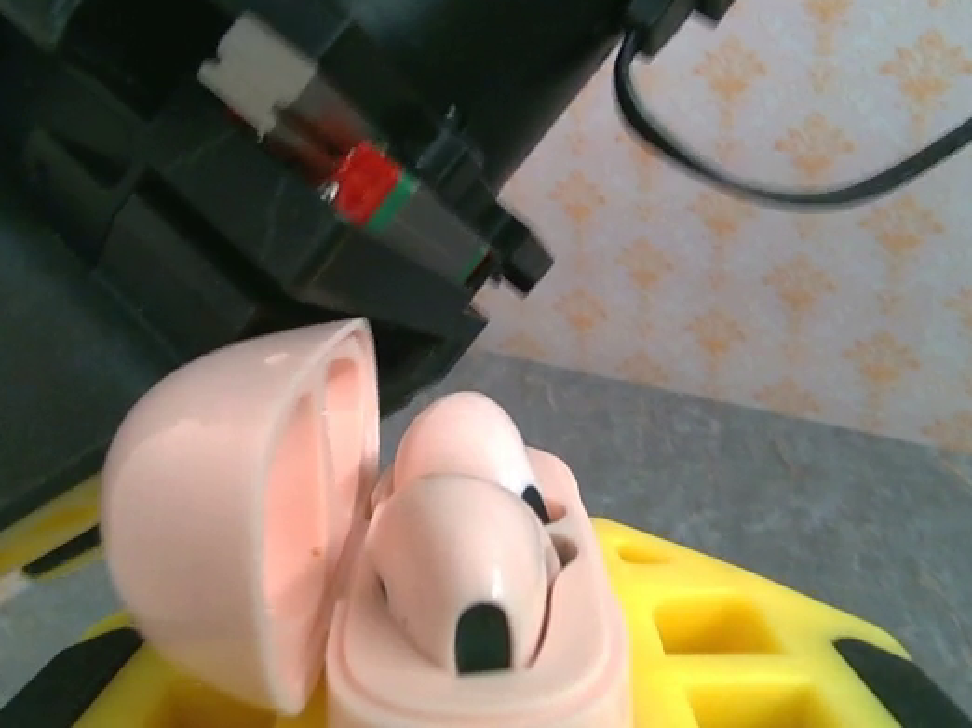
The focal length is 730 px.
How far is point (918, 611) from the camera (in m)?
0.437
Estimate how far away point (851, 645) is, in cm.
6.0
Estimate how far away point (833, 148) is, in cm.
59.0
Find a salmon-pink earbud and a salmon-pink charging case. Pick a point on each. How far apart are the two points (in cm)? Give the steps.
Salmon-pink earbud: at (466, 561), depth ≈ 5.5 cm
Salmon-pink charging case: at (246, 496), depth ≈ 5.1 cm
Offset across the image ≈ 1.6 cm
Depth offset = 5.5 − 5.1 = 0.4 cm
Total distance = √(offset across the image² + depth offset²) = √(1.6² + 0.4²) = 1.6 cm
